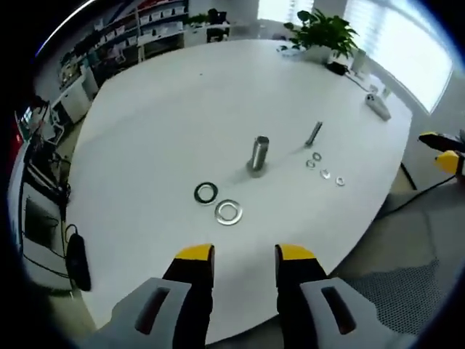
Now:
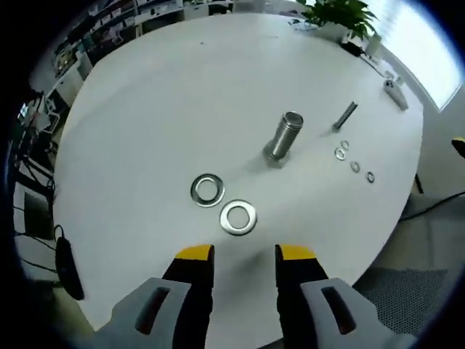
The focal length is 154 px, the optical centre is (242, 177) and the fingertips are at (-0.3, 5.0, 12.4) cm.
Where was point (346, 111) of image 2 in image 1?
[314, 130]
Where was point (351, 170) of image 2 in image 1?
[321, 177]
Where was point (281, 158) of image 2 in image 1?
[259, 170]
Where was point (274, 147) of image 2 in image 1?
[253, 162]
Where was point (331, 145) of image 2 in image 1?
[304, 157]
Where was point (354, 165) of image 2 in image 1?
[324, 173]
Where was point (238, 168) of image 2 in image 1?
[228, 176]
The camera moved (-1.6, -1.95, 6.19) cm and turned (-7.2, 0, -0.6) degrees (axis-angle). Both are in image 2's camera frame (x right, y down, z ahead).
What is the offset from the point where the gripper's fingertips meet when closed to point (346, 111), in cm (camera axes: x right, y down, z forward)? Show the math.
Match in image 1: (314, 130)
Lens distortion: too large to triangulate
Depth by eye ≈ 16.1 cm
Right of the camera ≈ 14.3 cm
Down from the camera ≈ -9.0 cm
From the fingertips = (right, down, depth) - fingertips = (14.3, -9.0, 16.1) - (-0.3, 5.0, 12.4) = (14.6, -14.0, 3.7) cm
If I closed now, would that point be between the fingertips? no
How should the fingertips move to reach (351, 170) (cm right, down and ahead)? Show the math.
Match in image 1: (321, 177)
Lens distortion: too large to triangulate
Depth by eye ≈ 17.5 cm
Right of the camera ≈ 15.1 cm
Down from the camera ≈ -1.0 cm
From the fingertips = (right, down, depth) - fingertips = (15.1, -1.0, 17.5) - (-0.3, 5.0, 12.4) = (15.4, -6.0, 5.1) cm
If I closed now, would that point be between the fingertips? no
